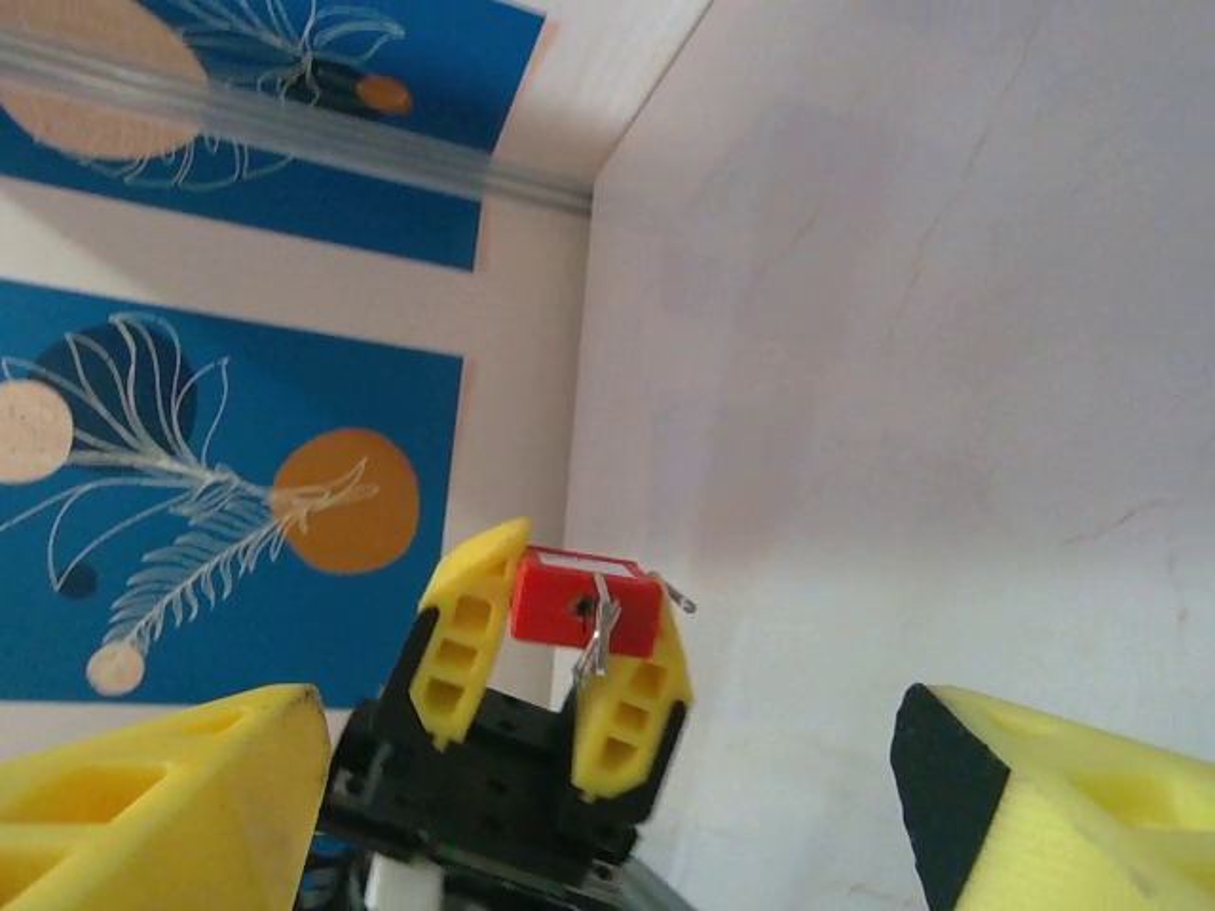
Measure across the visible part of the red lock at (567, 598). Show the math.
True size ~ 3.9 cm
Edge pixels: (515, 591), (660, 613)
Size in the image = sqrt((660 - 515)**2 + (613 - 591)**2) = 147 px
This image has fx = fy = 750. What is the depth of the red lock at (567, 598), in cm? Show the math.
Distance = focal length * true size / size in the image = 750 * 3.9 / 147 = 19.9 cm
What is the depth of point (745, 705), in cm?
44.5
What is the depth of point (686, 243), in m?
0.627
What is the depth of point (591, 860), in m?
0.225
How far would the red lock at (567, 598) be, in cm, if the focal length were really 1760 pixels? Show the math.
Distance = focal length * true size / size in the image = 1760 * 3.9 / 147 = 46.7 cm
